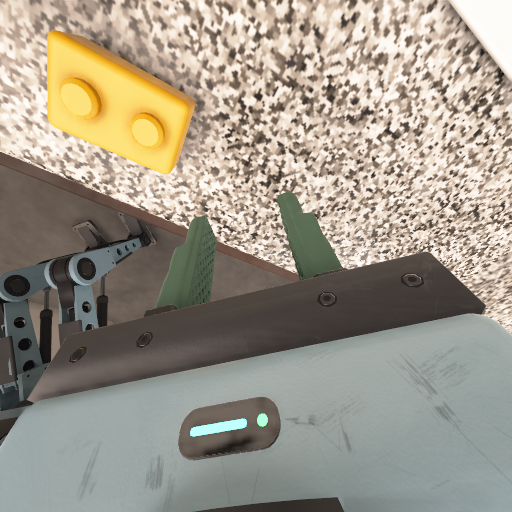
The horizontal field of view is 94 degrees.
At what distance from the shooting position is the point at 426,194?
0.27m

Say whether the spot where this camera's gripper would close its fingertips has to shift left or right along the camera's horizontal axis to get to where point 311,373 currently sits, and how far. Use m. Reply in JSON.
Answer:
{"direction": "right", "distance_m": 0.018}

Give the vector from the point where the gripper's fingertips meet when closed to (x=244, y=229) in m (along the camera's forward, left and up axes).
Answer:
(0.133, 0.007, 0.008)

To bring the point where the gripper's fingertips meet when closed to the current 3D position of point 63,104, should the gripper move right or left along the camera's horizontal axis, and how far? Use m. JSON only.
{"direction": "left", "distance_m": 0.124}

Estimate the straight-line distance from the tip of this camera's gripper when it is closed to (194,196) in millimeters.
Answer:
126

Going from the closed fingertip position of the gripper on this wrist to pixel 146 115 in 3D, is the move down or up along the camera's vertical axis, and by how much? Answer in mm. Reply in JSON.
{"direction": "up", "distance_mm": 75}

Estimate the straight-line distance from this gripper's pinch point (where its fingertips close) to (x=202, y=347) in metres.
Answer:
0.10

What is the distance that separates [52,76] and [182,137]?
0.280 ft

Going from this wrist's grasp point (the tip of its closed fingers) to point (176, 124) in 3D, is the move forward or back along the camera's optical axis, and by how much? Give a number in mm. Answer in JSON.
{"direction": "forward", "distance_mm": 26}

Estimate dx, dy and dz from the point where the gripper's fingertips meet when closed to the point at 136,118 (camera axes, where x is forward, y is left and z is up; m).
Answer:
(0.016, 0.078, 0.073)

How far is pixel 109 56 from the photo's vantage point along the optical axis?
161 millimetres

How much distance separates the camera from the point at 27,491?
4.4 cm

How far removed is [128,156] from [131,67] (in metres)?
0.06

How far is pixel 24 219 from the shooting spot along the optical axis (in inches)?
40.92

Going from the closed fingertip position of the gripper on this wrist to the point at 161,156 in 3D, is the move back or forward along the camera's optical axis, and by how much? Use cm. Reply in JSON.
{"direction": "forward", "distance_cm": 3.9}

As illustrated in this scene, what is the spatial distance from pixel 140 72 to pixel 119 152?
59mm

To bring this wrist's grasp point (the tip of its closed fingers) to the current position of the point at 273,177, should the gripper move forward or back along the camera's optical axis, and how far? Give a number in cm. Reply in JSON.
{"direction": "forward", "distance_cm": 9.7}

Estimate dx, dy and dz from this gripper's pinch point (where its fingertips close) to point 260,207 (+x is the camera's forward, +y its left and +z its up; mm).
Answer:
(117, -12, 31)

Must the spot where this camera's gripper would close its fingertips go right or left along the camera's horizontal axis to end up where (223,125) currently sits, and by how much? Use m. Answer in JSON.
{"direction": "left", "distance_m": 0.023}

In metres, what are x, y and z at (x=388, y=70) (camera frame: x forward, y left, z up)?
(0.198, -0.111, 0.155)
